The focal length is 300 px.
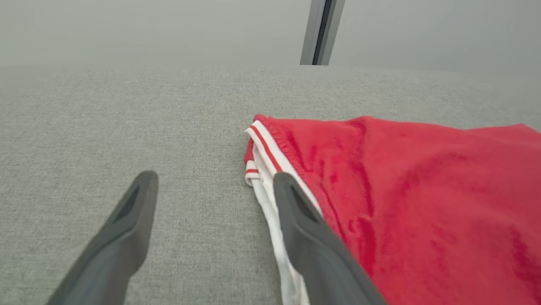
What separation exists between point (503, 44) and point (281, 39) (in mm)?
521

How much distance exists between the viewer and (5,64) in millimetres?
631

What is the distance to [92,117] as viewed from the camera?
26.1 cm

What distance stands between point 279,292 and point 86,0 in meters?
0.697

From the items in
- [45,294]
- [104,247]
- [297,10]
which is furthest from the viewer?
[297,10]

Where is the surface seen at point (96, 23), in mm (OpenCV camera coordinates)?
(-376, -283, 613)

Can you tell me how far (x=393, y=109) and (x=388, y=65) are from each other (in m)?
0.517

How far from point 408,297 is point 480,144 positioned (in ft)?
0.388

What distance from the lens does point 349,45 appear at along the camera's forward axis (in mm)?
742

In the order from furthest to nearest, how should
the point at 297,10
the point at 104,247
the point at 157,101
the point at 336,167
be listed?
the point at 297,10
the point at 157,101
the point at 336,167
the point at 104,247

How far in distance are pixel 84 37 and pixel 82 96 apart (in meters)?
0.440

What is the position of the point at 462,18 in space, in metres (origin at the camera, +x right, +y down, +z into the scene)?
(0.423, -0.297, 0.728)

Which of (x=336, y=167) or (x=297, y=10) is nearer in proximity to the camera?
(x=336, y=167)

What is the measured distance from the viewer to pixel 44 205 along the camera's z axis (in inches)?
6.89

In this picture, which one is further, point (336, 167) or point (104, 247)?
point (336, 167)

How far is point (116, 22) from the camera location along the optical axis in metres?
0.620

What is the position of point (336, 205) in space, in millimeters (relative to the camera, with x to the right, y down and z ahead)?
(35, 28, 168)

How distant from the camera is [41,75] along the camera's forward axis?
0.345 meters

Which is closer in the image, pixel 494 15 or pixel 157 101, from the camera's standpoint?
pixel 157 101

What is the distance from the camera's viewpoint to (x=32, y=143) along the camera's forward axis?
0.726 feet

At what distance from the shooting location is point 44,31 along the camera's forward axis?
1.983 ft

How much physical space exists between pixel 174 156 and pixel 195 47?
525 mm

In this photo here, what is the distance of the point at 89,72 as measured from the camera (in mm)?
361
